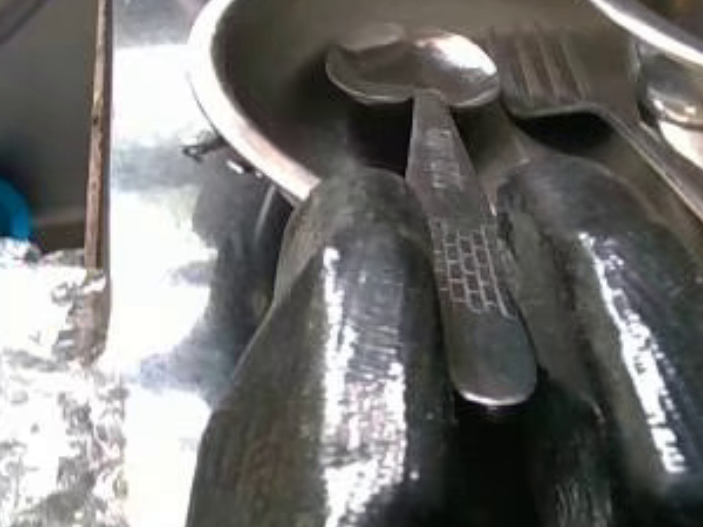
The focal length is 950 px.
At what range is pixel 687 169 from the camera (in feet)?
0.535

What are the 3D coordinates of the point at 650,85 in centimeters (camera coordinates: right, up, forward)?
(5.8, 3.5, 17.8)

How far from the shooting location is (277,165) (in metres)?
0.143

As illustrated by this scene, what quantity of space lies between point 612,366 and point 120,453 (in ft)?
0.270

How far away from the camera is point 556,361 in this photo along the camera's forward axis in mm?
69

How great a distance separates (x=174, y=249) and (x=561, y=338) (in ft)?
0.366

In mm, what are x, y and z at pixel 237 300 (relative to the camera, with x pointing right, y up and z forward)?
(-20, -6, 159)

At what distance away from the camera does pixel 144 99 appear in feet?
0.733

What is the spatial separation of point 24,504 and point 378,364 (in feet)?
0.244

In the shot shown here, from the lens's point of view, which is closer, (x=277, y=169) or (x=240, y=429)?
(x=240, y=429)

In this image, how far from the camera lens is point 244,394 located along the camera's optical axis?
65 mm

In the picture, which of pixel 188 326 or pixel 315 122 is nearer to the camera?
pixel 188 326

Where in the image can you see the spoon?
[446, 181]

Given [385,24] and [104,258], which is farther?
[385,24]

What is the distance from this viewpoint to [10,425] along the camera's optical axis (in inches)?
4.98

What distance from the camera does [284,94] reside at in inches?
8.24

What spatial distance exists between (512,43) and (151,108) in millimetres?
92

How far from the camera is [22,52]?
518 millimetres
